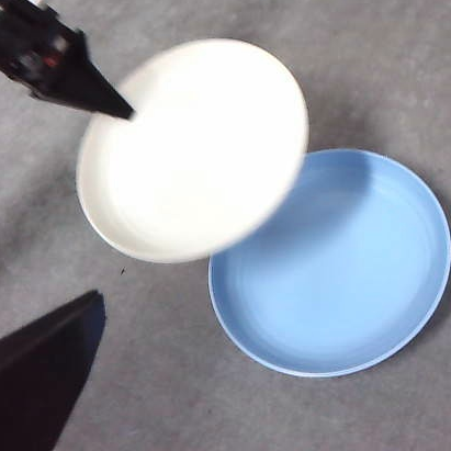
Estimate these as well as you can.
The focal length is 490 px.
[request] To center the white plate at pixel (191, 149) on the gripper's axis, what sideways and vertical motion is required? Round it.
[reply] Left 8 cm / down 5 cm.
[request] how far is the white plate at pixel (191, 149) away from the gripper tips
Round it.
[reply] Approx. 31 cm.
